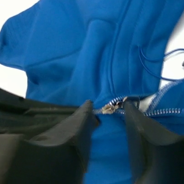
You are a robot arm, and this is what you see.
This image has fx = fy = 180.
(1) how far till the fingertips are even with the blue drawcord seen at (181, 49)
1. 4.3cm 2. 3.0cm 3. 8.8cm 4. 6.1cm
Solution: 3
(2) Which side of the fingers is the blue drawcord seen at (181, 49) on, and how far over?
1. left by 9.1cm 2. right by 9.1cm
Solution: 2
